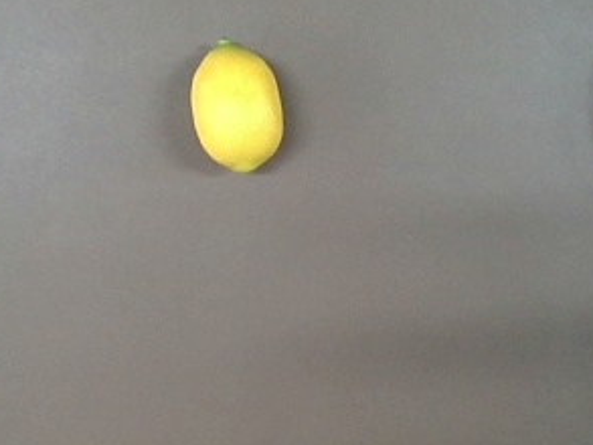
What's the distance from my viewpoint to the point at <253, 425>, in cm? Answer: 61.8
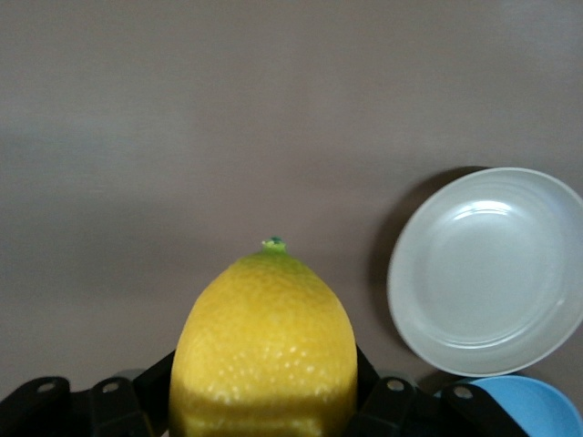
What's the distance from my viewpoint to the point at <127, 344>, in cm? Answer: 32.8
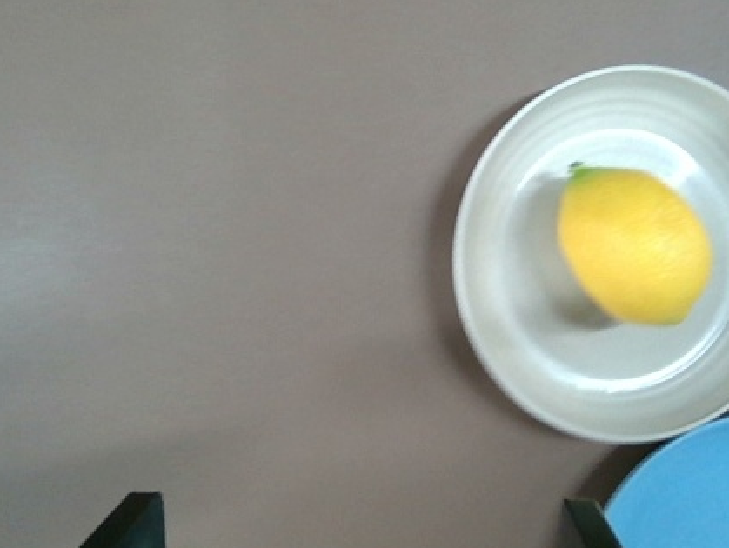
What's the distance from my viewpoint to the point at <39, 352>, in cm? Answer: 34.7
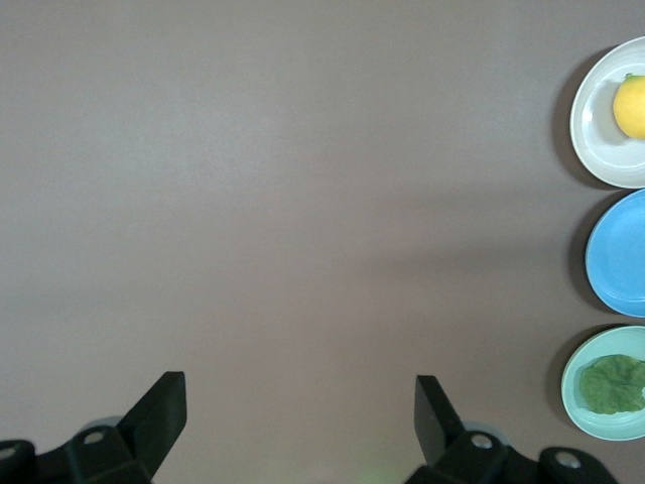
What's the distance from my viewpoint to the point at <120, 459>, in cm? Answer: 9.5
